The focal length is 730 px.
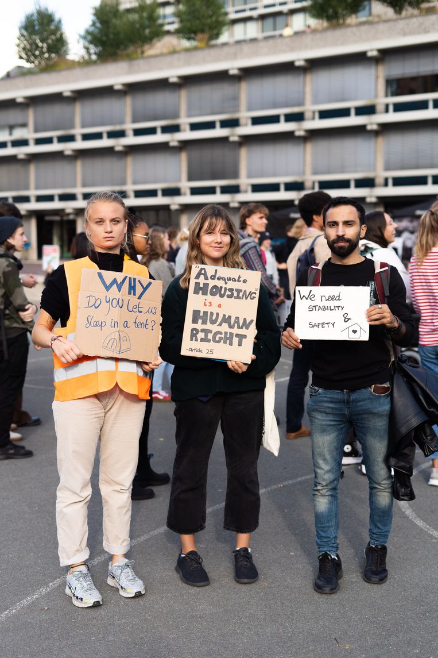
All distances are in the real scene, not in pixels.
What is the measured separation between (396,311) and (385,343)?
200mm

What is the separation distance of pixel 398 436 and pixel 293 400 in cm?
330

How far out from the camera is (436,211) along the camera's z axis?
240 inches

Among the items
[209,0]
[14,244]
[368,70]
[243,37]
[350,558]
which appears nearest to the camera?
[350,558]

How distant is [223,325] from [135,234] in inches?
92.4

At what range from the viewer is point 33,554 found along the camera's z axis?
468cm

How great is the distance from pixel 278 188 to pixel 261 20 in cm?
3275

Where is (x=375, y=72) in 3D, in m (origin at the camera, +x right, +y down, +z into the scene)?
(8.28, -13.61, 38.50)

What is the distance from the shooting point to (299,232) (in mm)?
12773

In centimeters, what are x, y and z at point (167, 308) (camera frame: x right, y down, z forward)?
(-30, -12, 421)

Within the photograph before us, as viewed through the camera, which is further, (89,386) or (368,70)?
(368,70)

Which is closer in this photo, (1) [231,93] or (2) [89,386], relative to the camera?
(2) [89,386]

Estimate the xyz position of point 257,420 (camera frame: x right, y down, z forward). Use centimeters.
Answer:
(22, 53, 424)

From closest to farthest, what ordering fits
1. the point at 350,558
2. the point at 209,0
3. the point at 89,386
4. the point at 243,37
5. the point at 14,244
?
the point at 89,386, the point at 350,558, the point at 14,244, the point at 209,0, the point at 243,37

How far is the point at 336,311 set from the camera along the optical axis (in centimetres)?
400

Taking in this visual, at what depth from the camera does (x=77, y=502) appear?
3941 millimetres

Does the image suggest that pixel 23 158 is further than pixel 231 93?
Yes

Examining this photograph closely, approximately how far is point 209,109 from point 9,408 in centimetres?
3916

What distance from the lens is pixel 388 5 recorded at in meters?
39.4

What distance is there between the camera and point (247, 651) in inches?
137

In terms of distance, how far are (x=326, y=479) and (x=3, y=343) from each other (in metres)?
3.93

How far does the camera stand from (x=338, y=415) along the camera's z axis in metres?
4.15

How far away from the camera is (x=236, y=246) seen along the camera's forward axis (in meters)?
4.26
